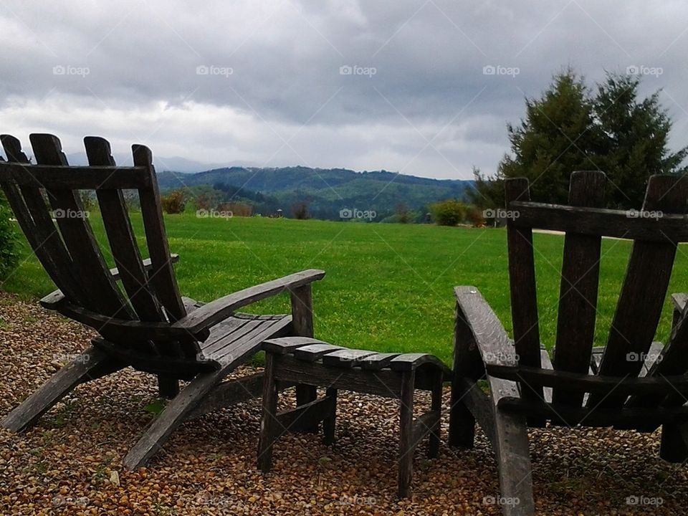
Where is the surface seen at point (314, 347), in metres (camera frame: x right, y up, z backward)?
(-0.13, -0.40, -3.17)

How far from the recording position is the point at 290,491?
3004 millimetres

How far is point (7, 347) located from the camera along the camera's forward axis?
5043 mm

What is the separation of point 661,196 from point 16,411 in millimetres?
3140

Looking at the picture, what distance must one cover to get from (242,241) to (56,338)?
293 inches

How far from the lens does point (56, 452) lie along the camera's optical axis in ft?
10.6

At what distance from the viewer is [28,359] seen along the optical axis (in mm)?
4840

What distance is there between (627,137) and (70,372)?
28.4 m

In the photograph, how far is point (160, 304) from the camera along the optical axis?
10.9 feet

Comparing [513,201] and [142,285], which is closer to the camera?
[513,201]

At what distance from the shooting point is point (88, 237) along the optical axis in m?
3.18

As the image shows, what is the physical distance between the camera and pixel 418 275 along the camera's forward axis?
9.68m

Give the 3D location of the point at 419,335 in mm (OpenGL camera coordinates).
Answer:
(639, -652, -6027)

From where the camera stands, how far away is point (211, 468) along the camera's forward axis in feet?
10.3

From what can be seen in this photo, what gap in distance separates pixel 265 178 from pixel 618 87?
18.2 m

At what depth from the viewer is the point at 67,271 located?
11.3 ft

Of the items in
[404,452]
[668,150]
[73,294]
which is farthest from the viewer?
[668,150]

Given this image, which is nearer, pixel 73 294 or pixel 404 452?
pixel 404 452

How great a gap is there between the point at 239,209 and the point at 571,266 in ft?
58.5

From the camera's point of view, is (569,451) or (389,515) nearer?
(389,515)

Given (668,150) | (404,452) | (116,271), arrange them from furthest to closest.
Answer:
(668,150)
(116,271)
(404,452)

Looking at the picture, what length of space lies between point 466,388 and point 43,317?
404cm

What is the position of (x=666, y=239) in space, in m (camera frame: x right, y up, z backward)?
(1.03, 0.06, -2.28)
